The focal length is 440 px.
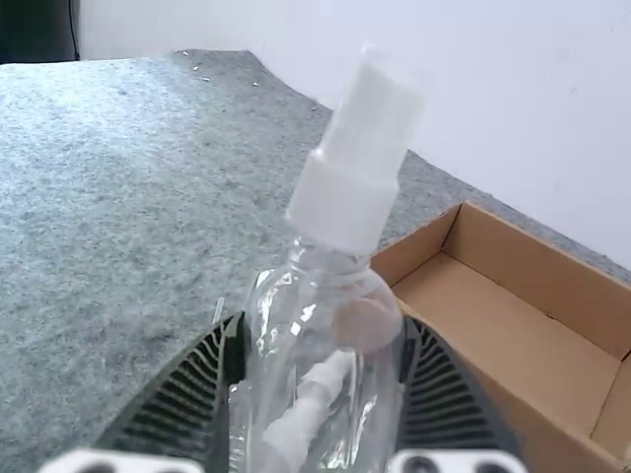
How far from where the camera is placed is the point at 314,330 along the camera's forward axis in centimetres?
12.3

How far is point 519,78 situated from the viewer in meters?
0.43

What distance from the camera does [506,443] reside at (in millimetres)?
81

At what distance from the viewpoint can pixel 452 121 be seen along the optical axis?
19.52 inches

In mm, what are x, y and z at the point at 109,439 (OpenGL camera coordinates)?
(-39, -36, -80)

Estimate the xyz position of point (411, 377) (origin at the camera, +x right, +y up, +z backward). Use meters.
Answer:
(0.020, -0.032, -0.102)

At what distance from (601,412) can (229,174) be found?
0.34m

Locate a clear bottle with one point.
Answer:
(318, 345)

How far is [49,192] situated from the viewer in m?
0.34

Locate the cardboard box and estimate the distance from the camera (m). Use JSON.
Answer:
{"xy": [512, 295], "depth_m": 0.354}

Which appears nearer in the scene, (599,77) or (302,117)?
(599,77)

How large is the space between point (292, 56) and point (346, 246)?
571 mm

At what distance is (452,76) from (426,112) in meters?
0.05

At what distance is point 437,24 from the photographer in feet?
1.55

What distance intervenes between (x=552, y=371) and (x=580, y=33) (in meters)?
0.29

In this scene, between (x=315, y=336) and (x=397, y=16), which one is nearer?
(x=315, y=336)

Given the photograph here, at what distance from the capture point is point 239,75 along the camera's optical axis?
63.0 centimetres

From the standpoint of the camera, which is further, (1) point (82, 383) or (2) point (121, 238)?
(2) point (121, 238)

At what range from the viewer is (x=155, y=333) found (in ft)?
0.84
